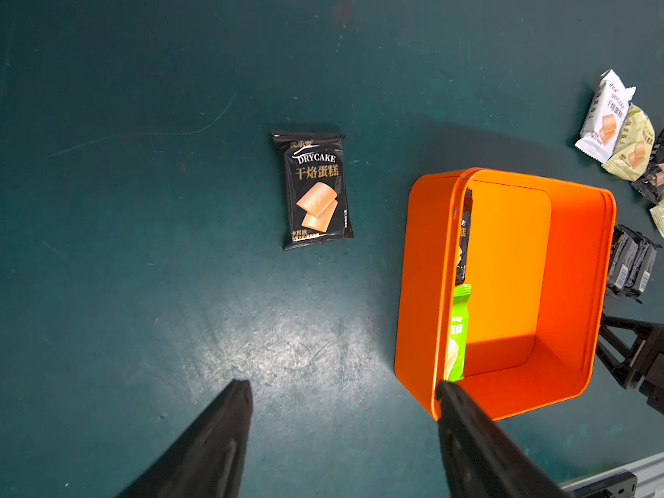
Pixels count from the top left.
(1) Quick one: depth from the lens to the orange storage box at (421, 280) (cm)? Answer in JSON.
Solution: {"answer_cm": 21.4}
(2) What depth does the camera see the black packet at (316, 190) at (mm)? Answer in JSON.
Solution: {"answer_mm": 190}
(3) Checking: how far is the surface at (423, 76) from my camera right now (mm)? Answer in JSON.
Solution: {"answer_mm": 221}
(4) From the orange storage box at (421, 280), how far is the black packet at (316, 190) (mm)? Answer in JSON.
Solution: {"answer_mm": 102}
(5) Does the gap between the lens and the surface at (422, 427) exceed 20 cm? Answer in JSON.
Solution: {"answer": true}
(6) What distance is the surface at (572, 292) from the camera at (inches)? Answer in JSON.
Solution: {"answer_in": 10.5}
